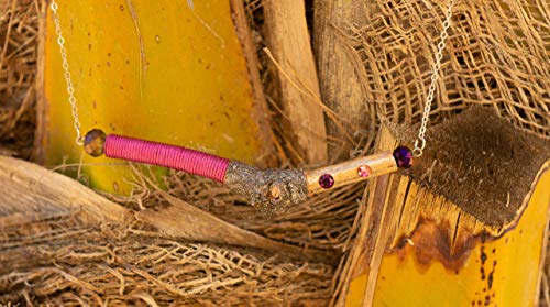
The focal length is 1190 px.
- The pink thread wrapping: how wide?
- That'd be about 0.6 cm.
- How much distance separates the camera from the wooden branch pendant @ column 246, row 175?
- Around 31.3 cm.
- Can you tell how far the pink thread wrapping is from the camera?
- The pink thread wrapping sits about 31.7 cm away.
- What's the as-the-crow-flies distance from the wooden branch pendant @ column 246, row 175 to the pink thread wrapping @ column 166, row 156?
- Roughly 2.3 cm.
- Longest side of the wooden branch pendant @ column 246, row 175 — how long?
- About 8.5 cm, I think.
